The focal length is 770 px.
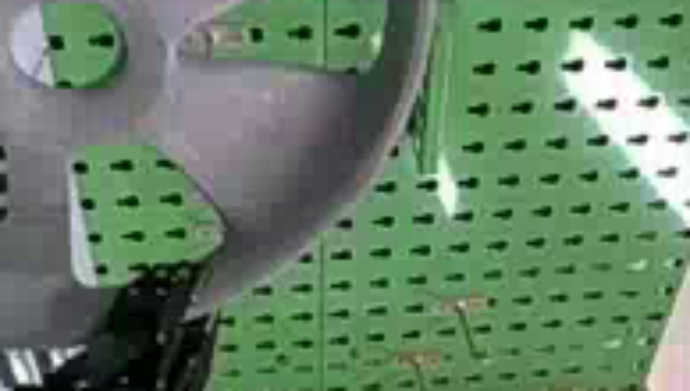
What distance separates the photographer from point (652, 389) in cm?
135.3

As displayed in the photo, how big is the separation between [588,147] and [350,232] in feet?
0.97

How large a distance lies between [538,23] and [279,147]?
0.55 metres

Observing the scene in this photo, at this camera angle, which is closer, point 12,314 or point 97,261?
point 12,314

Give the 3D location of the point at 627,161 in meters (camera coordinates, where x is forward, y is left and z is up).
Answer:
(0.927, -0.335, 0.041)

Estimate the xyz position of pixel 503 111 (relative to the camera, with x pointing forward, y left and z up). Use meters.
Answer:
(0.865, -0.176, 0.094)

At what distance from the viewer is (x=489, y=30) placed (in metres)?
0.81

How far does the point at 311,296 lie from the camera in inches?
38.94

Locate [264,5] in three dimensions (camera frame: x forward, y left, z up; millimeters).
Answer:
(755, 80, 189)

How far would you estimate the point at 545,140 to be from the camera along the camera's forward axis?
89.3 cm

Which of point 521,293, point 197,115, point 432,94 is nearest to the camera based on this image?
point 197,115

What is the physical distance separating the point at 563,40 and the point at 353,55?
0.22 m

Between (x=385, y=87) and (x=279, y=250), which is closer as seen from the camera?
(x=385, y=87)

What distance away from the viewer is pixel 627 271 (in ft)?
3.40

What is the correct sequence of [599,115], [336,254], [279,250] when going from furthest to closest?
1. [336,254]
2. [599,115]
3. [279,250]

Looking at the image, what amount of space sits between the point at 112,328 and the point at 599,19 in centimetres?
65.8

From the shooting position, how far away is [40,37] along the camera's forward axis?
724mm

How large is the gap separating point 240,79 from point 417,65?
75 mm

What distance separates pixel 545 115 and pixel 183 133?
0.64 m

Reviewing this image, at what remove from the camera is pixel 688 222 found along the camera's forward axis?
1.00m

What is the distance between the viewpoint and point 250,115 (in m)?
0.33

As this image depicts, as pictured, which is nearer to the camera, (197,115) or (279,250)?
(197,115)

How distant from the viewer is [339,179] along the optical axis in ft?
1.15
